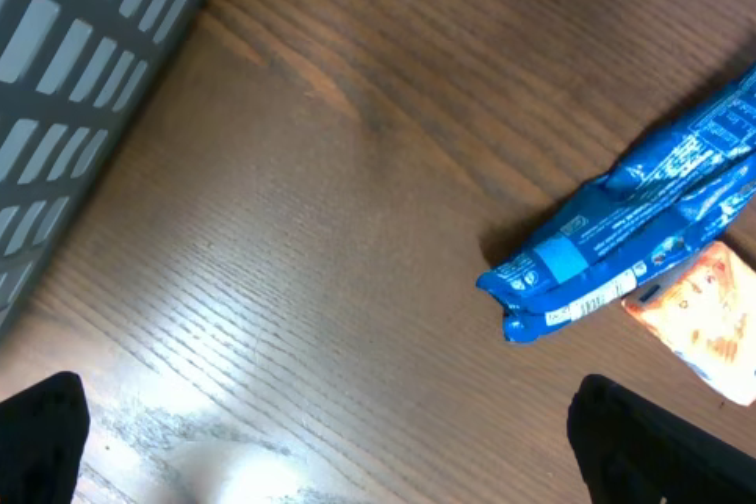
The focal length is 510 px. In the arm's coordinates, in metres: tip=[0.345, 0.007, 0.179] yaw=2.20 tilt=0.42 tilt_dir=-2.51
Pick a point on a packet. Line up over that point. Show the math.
Packet: at (642, 216)
Spot straight below the gripper: (323, 270)
Offset right in the image ~ 0.160 m
Offset up in the image ~ 0.032 m
Image right, in the arm's axes = (cos(yaw), sin(yaw)) = (cos(2.20), sin(2.20)) = (-0.589, 0.808)
Image up, in the arm's axes = (-sin(yaw), cos(yaw)) = (-0.808, -0.589)
Move = offset right * image right + offset up * image up = 0.160 * (-0.589, 0.808) + 0.032 * (-0.808, -0.589) = (-0.120, 0.110) m
Goal = tip + move = (0.345, 0.007) + (-0.120, 0.110) = (0.225, 0.117) m
Length of the move = sqrt((-0.120)**2 + 0.110**2) = 0.163 m
Lined up before the move (within 0.02 m)? 0.163 >= 0.02, so no
